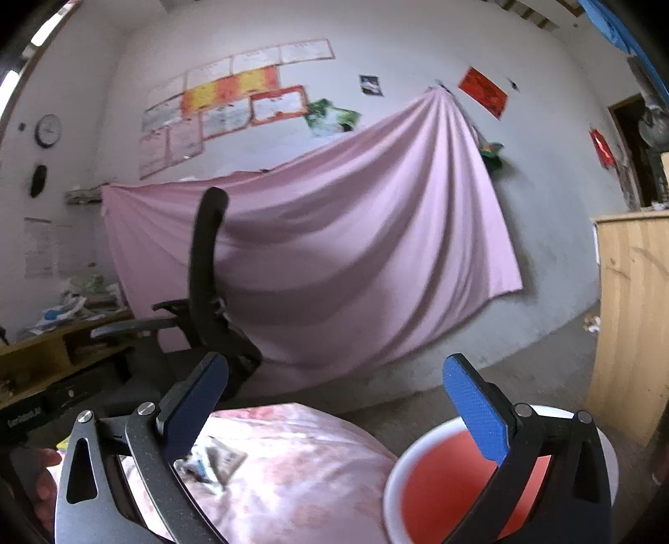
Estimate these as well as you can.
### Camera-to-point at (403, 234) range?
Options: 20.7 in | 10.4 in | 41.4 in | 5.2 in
41.4 in

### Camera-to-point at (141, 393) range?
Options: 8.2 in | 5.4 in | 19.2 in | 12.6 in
19.2 in

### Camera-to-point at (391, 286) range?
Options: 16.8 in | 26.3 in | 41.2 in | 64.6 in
41.2 in

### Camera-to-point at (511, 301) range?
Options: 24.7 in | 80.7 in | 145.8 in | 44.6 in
44.6 in

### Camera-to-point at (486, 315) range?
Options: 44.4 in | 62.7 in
44.4 in

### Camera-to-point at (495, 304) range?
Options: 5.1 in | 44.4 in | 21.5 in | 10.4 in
44.4 in

